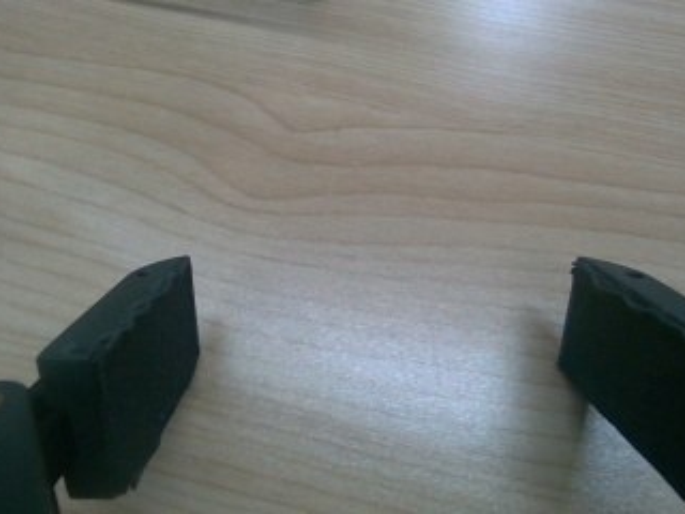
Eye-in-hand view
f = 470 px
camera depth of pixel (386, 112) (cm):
13.9
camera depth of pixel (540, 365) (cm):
10.3
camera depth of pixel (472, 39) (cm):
15.4
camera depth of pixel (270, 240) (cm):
11.8
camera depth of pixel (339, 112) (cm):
13.9
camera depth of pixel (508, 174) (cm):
12.8
